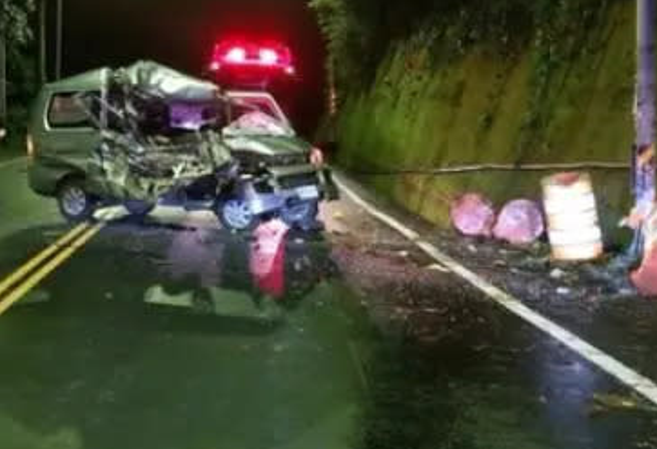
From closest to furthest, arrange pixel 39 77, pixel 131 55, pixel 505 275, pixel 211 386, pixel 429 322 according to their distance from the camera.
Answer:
pixel 211 386 < pixel 429 322 < pixel 505 275 < pixel 39 77 < pixel 131 55

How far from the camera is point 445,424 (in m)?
7.30

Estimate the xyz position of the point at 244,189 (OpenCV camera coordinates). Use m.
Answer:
(-1.16, -0.47, 18.03)

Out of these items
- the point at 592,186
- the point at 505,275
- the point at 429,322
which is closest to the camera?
the point at 429,322

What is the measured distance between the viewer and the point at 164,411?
7.49 m

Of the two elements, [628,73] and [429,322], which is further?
[628,73]

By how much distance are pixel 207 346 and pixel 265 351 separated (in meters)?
0.47

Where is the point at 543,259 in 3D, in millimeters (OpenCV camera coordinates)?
(2511, 402, 15496)

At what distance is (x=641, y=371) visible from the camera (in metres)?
8.76

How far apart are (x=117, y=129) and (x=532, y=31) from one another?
8.16 m

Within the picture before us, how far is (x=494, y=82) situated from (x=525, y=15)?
53.1 inches

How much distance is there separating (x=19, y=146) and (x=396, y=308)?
41429 mm

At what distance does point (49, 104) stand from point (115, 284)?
777 centimetres

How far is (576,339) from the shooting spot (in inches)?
396

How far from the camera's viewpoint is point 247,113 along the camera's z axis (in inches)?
773

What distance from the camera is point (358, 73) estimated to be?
4201 cm

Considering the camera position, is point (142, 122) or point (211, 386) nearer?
point (211, 386)

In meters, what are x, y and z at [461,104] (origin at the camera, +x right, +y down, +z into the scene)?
(2.65, -2.39, 26.32)

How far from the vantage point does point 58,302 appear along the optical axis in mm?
11626

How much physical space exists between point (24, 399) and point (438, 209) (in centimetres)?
1640

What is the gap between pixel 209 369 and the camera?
8.69m

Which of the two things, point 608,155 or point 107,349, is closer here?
point 107,349

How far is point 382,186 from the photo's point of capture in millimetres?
32327
